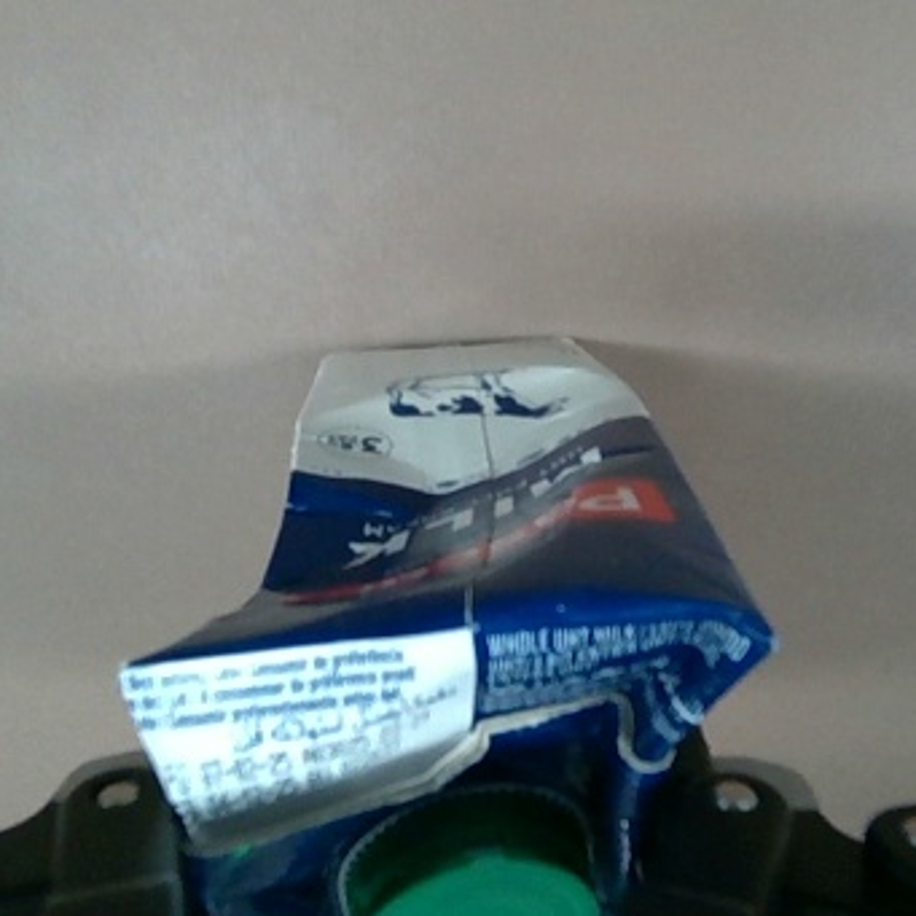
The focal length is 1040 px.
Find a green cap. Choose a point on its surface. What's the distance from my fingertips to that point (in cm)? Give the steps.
Where the fingertips would meet: pixel (453, 749), depth ~ 16.4 cm
Green cap: pixel (466, 893), depth ~ 10.9 cm
Ahead = object depth - fingertip depth = 10.9 - 16.4 = -5.5 cm
Right of the fingertips ~ 0.5 cm
Down from the fingertips ~ -0.6 cm
Total distance = sqrt(ahead**2 + right**2 + down**2) = sqrt((-5.5)**2 + 0.5**2 + (-0.6)**2) = 5.6 cm
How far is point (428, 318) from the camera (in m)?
0.30
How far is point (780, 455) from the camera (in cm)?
30.3
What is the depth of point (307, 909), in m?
0.11
